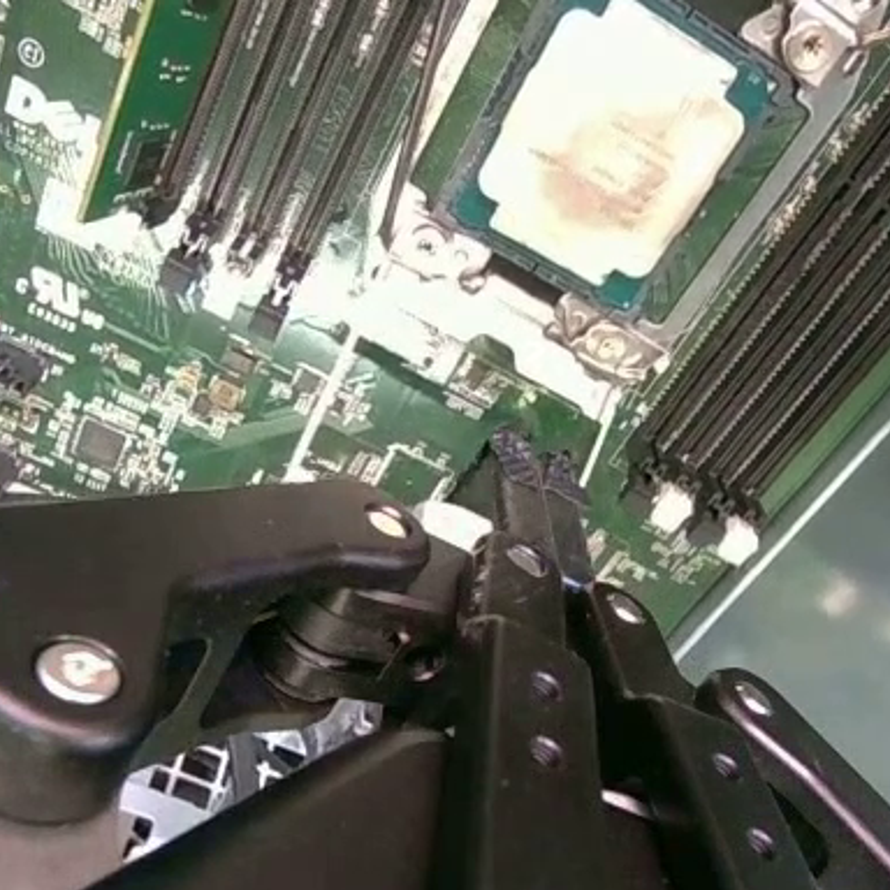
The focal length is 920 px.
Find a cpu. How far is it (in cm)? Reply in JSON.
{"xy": [608, 140], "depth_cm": 18.2}
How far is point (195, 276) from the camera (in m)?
0.190
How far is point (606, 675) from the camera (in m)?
0.114
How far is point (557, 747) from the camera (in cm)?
8.4
